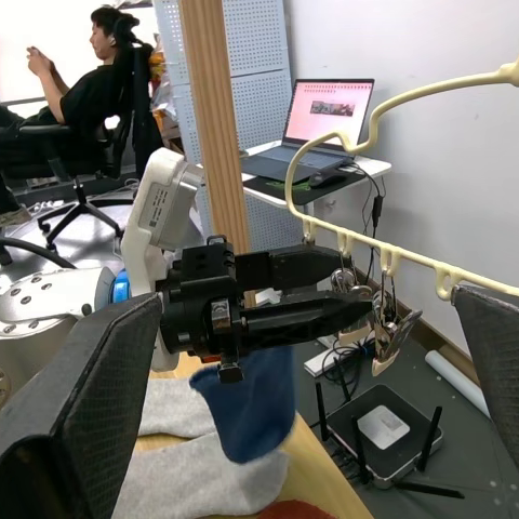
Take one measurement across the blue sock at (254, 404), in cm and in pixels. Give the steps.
True size: about 6.5 cm
Opposite edges: (213, 419), (296, 391)
Size in pixels = sqrt((296 - 213)^2 + (419 - 391)^2) = 88 px
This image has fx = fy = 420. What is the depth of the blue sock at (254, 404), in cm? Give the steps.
Depth = focal length * true size / size in pixels = 420 * 6.5 / 88 = 31.0 cm
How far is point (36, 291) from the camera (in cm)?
22.1
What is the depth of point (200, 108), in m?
0.495
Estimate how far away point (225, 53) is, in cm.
47.3
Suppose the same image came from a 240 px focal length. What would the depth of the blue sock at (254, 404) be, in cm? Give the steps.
Depth = focal length * true size / size in pixels = 240 * 6.5 / 88 = 17.7 cm
